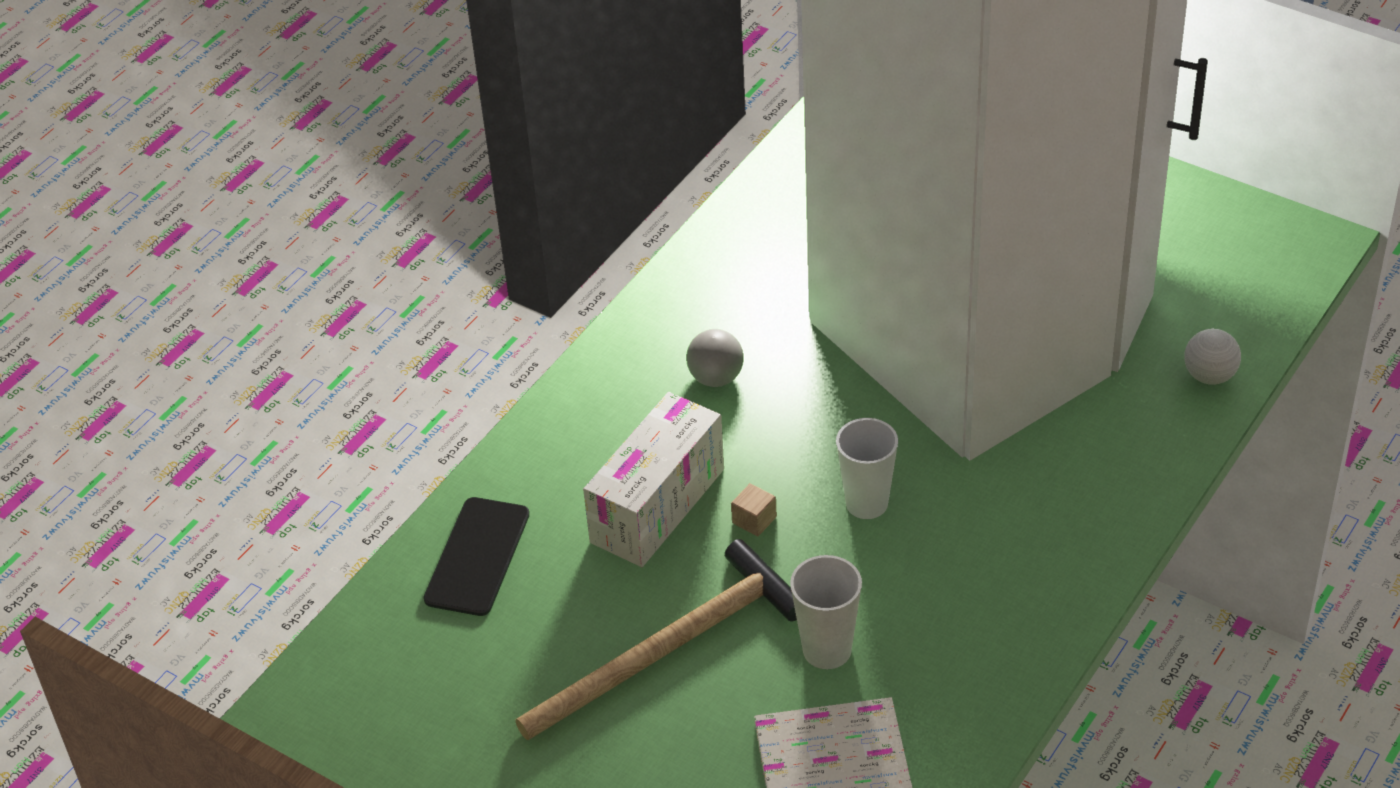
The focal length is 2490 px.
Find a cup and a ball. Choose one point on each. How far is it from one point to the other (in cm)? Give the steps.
Cup: at (867, 465), depth ≈ 264.3 cm
Ball: at (1212, 356), depth ≈ 279.0 cm
Offset across the image ≈ 41.3 cm
Depth offset = 279.0 - 264.3 = 14.7 cm
Distance = √(offset across the image² + depth offset²) = √(41.3² + 14.7²) = 43.8 cm
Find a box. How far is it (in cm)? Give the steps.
Location: (654, 479)
Opposite edges: (598, 545), (710, 410)
Apparent span = √((710 - 598)² + (545 - 410)²) = 175 px
Physical span ≈ 19.0 cm
Depth = focal length · physical span / apparent span = 2490 · 19.0 / 175 = 270.3 cm
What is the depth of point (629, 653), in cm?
257.6
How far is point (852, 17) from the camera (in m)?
2.529
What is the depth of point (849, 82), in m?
2.595
